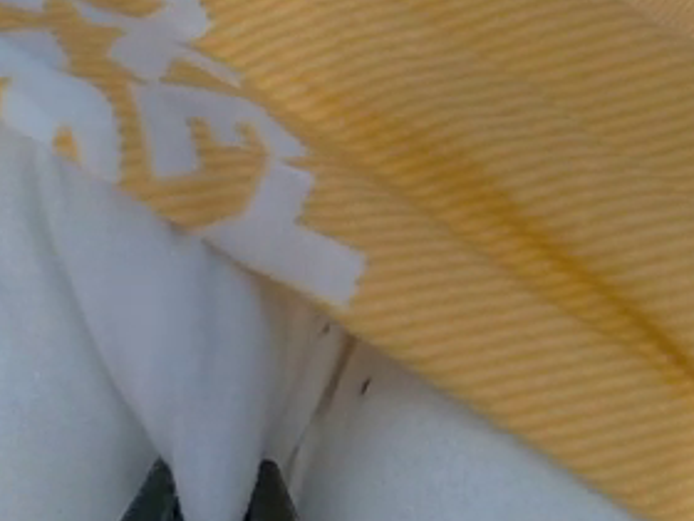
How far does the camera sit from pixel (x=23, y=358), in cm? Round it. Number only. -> 15
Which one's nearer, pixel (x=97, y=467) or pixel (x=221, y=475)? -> pixel (x=221, y=475)
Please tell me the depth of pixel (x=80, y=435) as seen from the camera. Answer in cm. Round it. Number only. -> 15
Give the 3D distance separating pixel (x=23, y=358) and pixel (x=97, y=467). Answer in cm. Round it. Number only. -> 2
